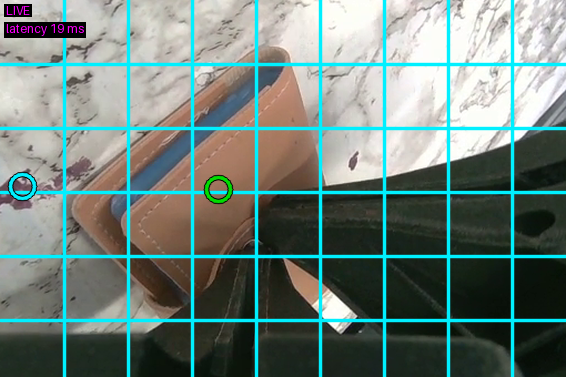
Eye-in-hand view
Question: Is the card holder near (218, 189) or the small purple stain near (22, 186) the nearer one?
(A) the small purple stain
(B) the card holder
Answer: (A)

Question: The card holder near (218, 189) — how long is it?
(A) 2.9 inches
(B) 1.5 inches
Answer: (A)

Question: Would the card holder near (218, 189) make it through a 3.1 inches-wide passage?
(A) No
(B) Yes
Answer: (B)

